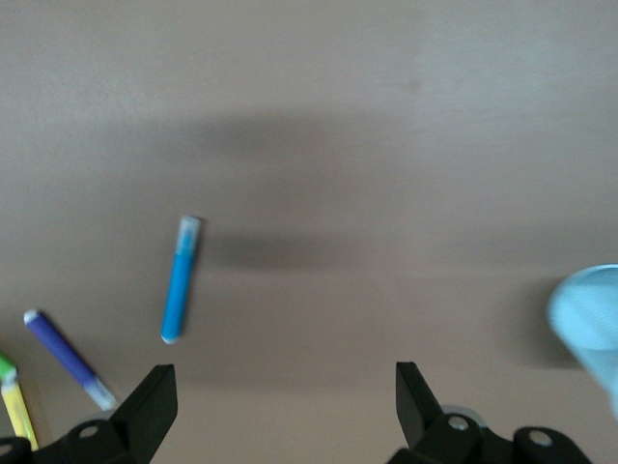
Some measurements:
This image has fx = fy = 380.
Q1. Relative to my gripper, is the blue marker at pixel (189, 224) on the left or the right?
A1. left

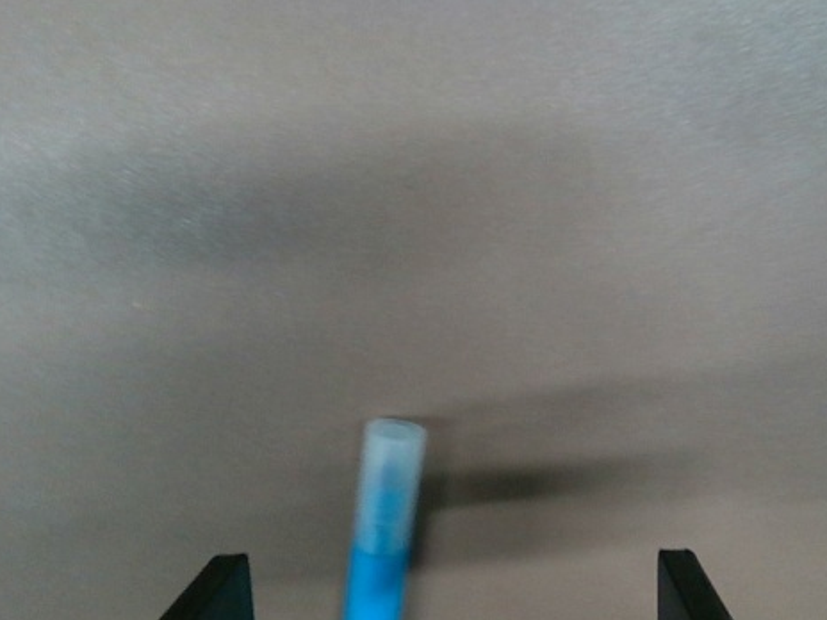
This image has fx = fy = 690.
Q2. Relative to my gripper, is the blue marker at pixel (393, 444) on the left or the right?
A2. left

